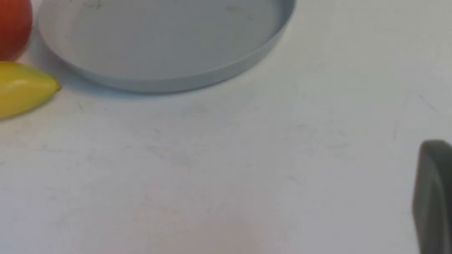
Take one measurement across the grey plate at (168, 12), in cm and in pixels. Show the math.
Actual size ≈ 18.1 cm
Opposite edges: (39, 31), (294, 2)
Size in pixels = √((294 - 39)² + (31 - 2)²) = 257 px
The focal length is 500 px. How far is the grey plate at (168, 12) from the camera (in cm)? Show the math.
Distance = focal length × actual size / size in pixels = 500 × 18.1 / 257 = 35.2 cm
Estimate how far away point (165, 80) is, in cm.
30.5
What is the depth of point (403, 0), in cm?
39.7
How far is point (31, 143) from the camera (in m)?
0.290
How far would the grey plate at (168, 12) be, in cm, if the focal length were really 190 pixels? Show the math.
Distance = focal length × actual size / size in pixels = 190 × 18.1 / 257 = 13.4 cm
